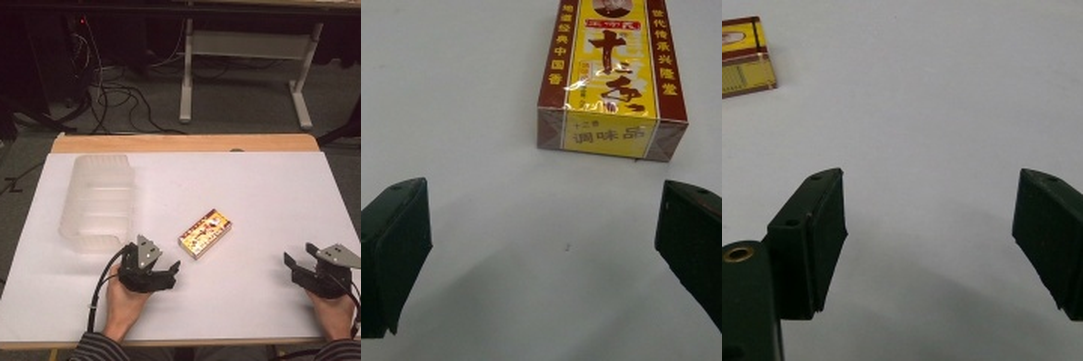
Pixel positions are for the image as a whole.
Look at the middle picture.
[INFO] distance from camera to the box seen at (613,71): 14.6 cm
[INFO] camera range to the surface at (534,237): 12.4 cm
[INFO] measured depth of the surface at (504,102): 16.9 cm
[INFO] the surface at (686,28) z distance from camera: 21.5 cm
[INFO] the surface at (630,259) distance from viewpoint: 12.1 cm
